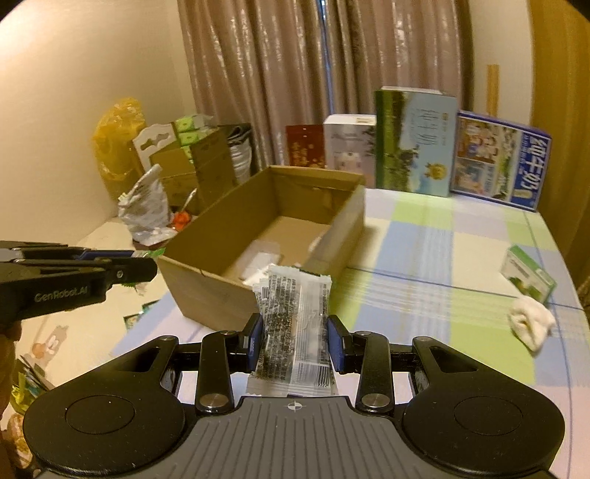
(1) Camera distance of point column 186, row 331 in cm? Round it. Number only.
Solution: 41
(2) What distance separates point column 226, row 111 from the camera in cm? Round it. Number only.
Solution: 177
(3) Estimate the real-world distance between point column 358, row 62 and point column 193, row 253. In cm, please. Round it. Number only.
Solution: 145
(4) Tell me whether point column 193, row 253 is closer to the camera than point column 358, row 62.
Solution: Yes
